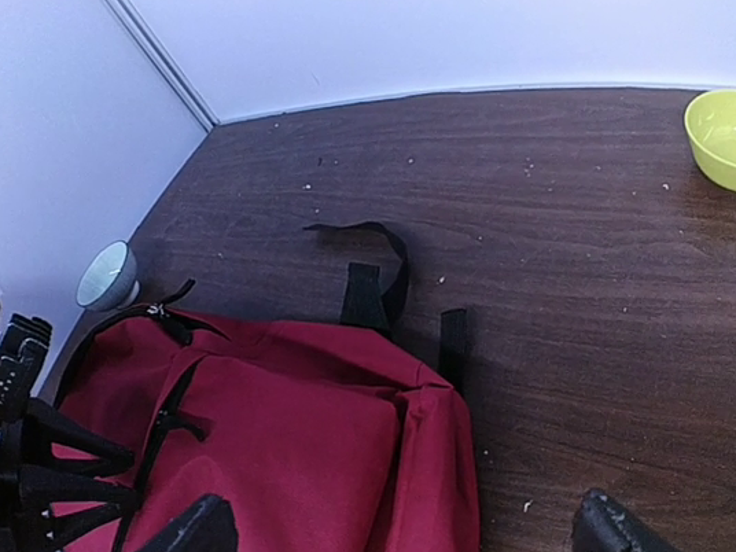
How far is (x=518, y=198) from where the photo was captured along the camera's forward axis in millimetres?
424

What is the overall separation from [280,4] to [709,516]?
0.75 meters

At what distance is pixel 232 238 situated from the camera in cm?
59.0

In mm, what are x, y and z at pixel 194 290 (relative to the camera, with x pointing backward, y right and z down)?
(-561, -219, 18)

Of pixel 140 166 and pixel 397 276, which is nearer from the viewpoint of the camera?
pixel 397 276

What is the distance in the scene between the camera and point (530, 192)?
0.42 metres

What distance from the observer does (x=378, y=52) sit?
1.983 feet

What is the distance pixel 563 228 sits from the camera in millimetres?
382

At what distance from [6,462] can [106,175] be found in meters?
0.68

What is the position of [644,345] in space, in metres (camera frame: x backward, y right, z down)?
(-0.292, 0.198, 0.050)

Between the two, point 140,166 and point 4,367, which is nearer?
point 4,367

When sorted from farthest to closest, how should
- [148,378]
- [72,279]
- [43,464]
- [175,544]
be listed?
1. [72,279]
2. [148,378]
3. [43,464]
4. [175,544]

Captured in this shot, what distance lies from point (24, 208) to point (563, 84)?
0.82m

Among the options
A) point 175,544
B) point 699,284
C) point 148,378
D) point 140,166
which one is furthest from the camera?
point 140,166

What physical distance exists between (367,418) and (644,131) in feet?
1.29

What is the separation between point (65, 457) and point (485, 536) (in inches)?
11.54

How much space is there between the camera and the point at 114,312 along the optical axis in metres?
0.61

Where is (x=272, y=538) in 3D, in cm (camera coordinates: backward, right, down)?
(-22.9, -5.5, 14.7)

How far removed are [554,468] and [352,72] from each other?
59.3 centimetres

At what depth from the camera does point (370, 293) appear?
372 mm

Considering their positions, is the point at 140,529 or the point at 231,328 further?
the point at 231,328

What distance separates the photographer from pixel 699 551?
0.20m

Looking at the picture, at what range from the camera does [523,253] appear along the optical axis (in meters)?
0.39
